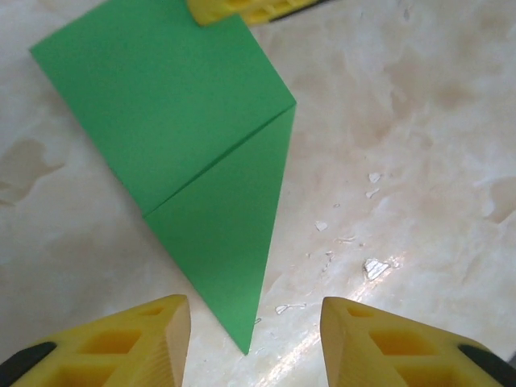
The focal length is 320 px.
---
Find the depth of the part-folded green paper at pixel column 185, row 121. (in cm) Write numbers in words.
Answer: Sixteen centimetres.
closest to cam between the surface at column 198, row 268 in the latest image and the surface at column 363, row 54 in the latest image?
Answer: The surface at column 198, row 268 in the latest image.
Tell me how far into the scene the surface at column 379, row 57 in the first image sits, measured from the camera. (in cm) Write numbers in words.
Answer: Twenty-one centimetres.
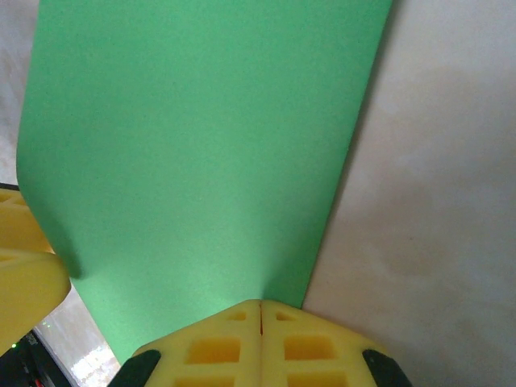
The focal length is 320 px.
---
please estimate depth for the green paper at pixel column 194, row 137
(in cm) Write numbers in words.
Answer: Eight centimetres.
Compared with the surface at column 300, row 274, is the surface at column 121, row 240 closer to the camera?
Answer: No.
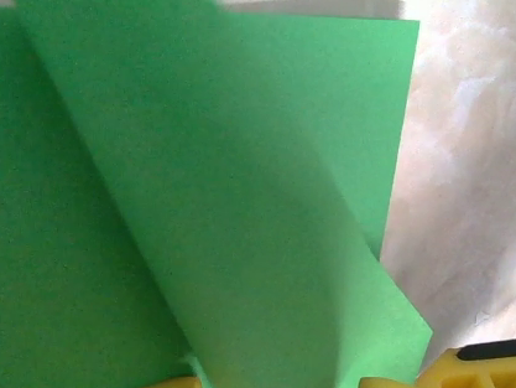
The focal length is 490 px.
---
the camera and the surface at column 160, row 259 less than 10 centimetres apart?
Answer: Yes.
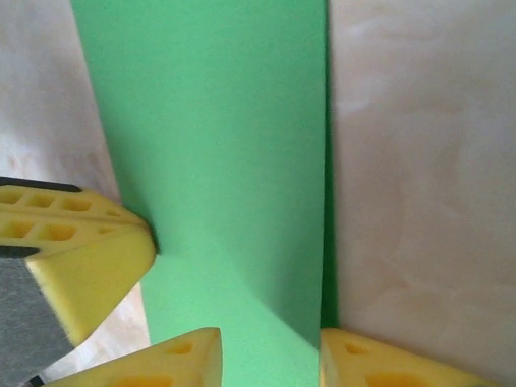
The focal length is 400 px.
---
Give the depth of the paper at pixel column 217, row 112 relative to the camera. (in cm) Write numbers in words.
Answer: Ten centimetres.
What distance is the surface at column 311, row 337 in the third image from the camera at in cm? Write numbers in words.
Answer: Eight centimetres.
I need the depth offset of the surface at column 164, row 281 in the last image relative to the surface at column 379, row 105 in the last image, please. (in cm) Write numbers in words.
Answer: Eight centimetres.
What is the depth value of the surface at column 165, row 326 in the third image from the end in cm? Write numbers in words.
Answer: Twelve centimetres.
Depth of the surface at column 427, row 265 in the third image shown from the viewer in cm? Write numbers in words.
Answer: Fourteen centimetres.
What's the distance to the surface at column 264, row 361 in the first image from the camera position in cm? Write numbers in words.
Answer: Eighteen centimetres.
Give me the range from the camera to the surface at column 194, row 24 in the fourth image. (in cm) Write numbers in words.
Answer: Ten centimetres.
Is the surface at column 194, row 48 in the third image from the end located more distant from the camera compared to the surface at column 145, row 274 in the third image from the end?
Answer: No.
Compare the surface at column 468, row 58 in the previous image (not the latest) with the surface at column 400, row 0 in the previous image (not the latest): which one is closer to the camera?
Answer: The surface at column 400, row 0 in the previous image (not the latest).
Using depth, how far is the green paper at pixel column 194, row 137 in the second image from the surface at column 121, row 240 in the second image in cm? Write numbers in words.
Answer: Five centimetres.
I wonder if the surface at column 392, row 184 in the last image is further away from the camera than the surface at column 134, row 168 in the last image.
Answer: No.
